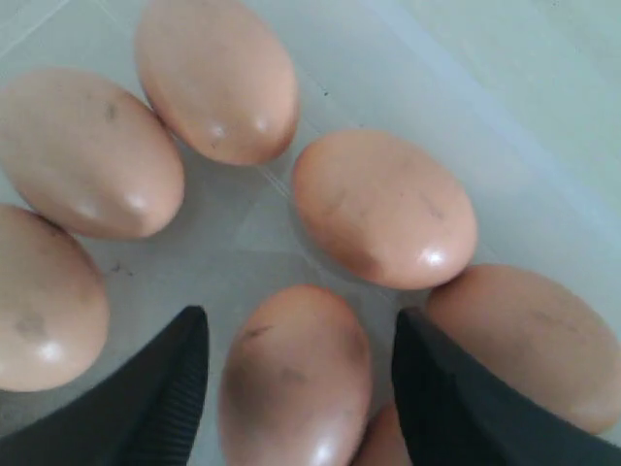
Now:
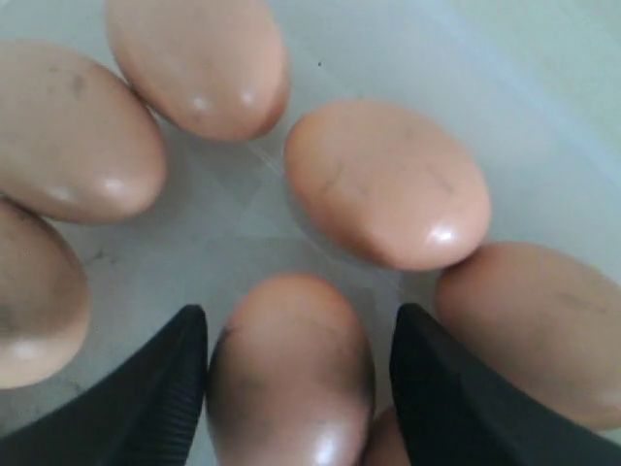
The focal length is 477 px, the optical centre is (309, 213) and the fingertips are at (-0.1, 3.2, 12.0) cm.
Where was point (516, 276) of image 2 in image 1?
[497, 295]
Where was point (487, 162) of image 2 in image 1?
[474, 192]
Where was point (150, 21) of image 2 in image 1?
[176, 55]
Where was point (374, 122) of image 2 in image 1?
[374, 152]
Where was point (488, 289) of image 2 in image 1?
[472, 306]
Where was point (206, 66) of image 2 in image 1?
[224, 96]
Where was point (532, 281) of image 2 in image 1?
[511, 299]
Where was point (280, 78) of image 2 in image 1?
[292, 108]
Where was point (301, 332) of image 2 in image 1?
[309, 338]
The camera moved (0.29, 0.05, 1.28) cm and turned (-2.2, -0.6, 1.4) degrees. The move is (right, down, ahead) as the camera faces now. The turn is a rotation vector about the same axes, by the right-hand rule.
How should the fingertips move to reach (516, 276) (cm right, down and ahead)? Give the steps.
Same point in image 1: (497, 295)
Lens distortion: small, but the point shifts too little to triangulate reliably
Depth by eye ~ 11.9 cm
Right of the camera = (x - centre x) * depth / focal length = (516 - 309) * 11.9 / 477 = 5.2 cm
Down from the camera = (y - centre y) * depth / focal length = (276 - 213) * 11.9 / 477 = 1.6 cm
From the fingertips = (right, down, depth) - fingertips = (5.2, 1.6, 11.9) - (-0.1, 3.2, 12.0) = (5.3, -1.6, -0.1) cm
If I closed now, would that point be between the fingertips? no
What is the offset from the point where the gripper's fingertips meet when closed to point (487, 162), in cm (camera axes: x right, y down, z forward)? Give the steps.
Same point in image 1: (474, 192)
Lens distortion: small
With the camera's turn undone = (474, 192) rotated by (2.2, 0.6, -1.4) degrees = (479, 169)
Shift in x = 479 - 487 = -8 px, too small to triangulate
Depth by eye ~ 16.4 cm
Right of the camera = (x - centre x) * depth / focal length = (487 - 309) * 16.4 / 477 = 6.1 cm
Down from the camera = (y - centre y) * depth / focal length = (162 - 213) * 16.4 / 477 = -1.8 cm
From the fingertips = (right, down, depth) - fingertips = (6.1, -1.8, 16.4) - (-0.1, 3.2, 12.0) = (6.2, -5.0, 4.4) cm
If I closed now, would that point be between the fingertips? no
